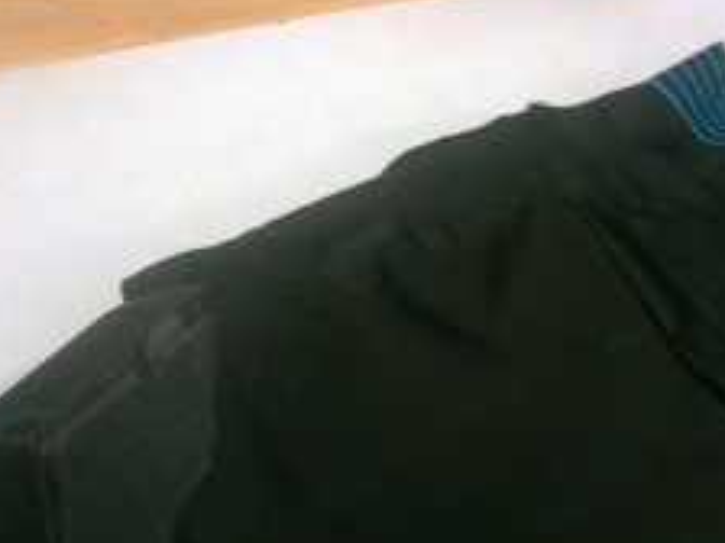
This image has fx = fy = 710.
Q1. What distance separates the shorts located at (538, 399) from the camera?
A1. approximately 19.5 cm

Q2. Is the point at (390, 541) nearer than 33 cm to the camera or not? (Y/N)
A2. Y

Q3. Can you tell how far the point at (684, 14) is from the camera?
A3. approximately 41.6 cm

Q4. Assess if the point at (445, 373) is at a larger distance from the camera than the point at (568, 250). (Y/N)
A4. N

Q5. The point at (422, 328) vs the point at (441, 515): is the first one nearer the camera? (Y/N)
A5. N

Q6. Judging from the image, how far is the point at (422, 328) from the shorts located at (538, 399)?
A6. approximately 3.9 cm

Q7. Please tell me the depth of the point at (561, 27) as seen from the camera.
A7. approximately 36.9 cm

